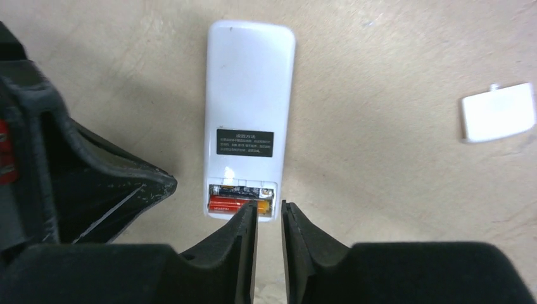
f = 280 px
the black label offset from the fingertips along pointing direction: 47mm
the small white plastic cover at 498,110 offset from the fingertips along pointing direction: 73mm
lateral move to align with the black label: Left by 21mm
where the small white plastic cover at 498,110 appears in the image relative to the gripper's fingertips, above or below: Above
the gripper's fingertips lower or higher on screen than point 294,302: Higher
